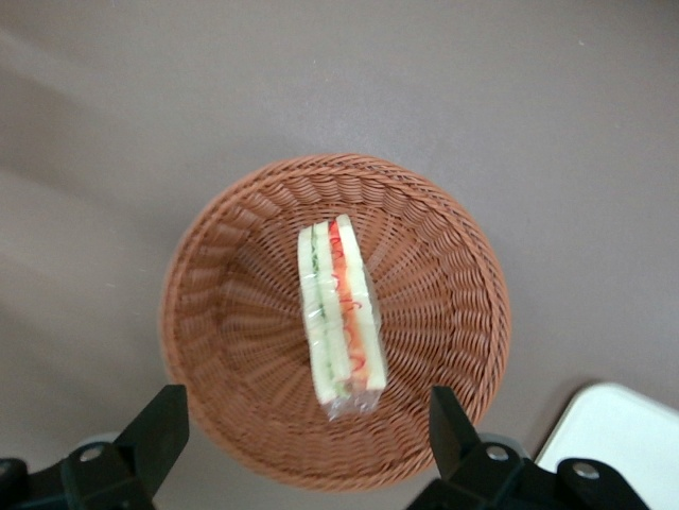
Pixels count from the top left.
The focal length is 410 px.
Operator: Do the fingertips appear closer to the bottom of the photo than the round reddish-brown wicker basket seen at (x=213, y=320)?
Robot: yep
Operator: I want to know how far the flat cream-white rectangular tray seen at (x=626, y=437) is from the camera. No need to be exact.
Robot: about 41 cm
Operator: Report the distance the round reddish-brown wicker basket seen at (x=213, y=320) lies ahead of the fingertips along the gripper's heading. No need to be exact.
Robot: about 22 cm
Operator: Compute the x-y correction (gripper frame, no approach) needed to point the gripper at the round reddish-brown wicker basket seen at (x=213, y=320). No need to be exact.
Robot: left by 11 cm and down by 4 cm
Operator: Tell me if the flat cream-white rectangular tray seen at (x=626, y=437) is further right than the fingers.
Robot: yep
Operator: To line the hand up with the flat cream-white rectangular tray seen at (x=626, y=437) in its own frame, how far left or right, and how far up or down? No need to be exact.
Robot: right by 30 cm and down by 16 cm
